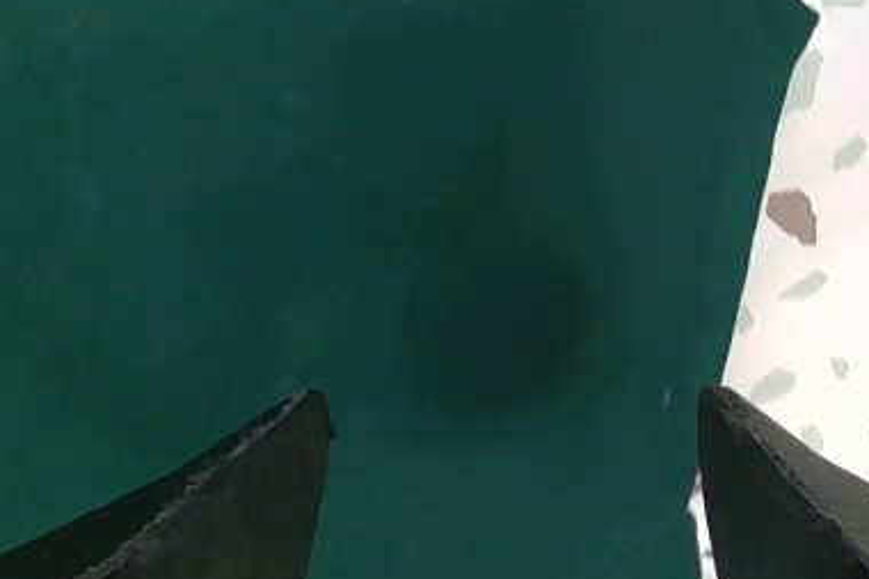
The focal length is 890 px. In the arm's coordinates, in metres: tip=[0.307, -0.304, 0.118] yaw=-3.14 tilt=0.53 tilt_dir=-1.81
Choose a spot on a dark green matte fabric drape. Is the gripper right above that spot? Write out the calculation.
Dark green matte fabric drape: pixel (337, 46)
Spot straight below the gripper: (484, 266)
Gap right in the picture ≈ -0.031 m
Gap up in the picture ≈ 0.051 m
Picture right, in the arm's axes = (cos(yaw), sin(yaw)) = (cos(-3.14), sin(-3.14)) = (-1.000, -0.002)
Picture up, in the arm's axes = (-sin(yaw), cos(yaw)) = (0.002, -1.000)
Move = gap right × picture right + gap up × picture up = -0.031 × (-1.000, -0.002) + 0.051 × (0.002, -1.000) = (0.031, -0.051) m
Target = tip + move = (0.307, -0.304) + (0.031, -0.051) = (0.338, -0.355) m
Length of the move = √(0.031² + (-0.051)²) = 0.060 m
Lined up (within 0.02 m)? 0.060 ≥ 0.02, so no
